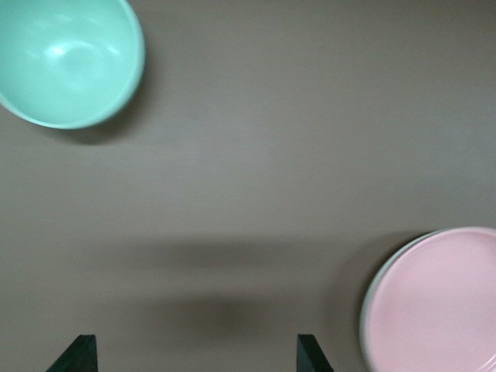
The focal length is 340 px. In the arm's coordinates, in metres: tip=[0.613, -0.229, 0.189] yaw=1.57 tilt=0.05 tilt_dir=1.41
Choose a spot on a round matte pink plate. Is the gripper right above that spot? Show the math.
Round matte pink plate: pixel (429, 319)
Going straight down, the gripper lands at: (200, 255)
Offset right in the picture ≈ 0.248 m
Offset up in the picture ≈ -0.079 m
Picture right, in the arm's axes = (cos(yaw), sin(yaw)) = (cos(1.57), sin(1.57)) = (0.001, 1.000)
Picture up, in the arm's axes = (-sin(yaw), cos(yaw)) = (-1.000, 0.001)
Move = offset right × picture right + offset up × picture up = 0.248 × (0.001, 1.000) + (-0.079) × (-1.000, 0.001) = (0.079, 0.248) m
New position = tip + move = (0.613, -0.229) + (0.079, 0.248) = (0.692, 0.019) m
Length of the move = √(0.079² + 0.248²) = 0.260 m
Lined up (within 0.02 m)? 0.260 ≥ 0.02, so no
